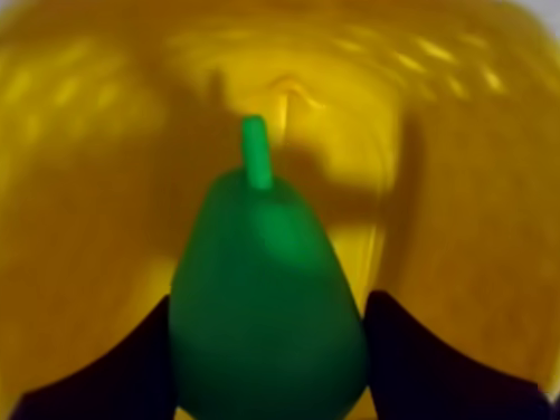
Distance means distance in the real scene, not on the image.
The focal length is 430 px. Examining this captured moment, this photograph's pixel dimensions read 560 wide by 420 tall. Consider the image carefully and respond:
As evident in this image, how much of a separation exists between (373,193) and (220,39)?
0.101 metres

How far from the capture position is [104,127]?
0.179 m

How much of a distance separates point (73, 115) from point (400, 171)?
0.487 ft

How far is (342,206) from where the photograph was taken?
0.207 metres

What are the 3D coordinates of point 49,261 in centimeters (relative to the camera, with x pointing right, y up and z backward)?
(-10.1, -2.3, -17.0)

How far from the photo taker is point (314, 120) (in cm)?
20.2

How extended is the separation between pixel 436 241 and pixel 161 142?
140 mm

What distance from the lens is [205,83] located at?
19.6 centimetres

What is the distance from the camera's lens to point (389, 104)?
0.628ft

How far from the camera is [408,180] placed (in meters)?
0.197

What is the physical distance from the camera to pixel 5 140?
0.136m

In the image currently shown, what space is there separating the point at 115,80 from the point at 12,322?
0.364 feet

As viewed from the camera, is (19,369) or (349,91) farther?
(349,91)

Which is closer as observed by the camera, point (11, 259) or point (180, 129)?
point (11, 259)

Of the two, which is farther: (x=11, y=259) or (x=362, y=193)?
(x=362, y=193)

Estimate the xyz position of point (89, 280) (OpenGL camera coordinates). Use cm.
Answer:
(-9.2, -3.4, -19.3)

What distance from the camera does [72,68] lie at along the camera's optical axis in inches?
5.88
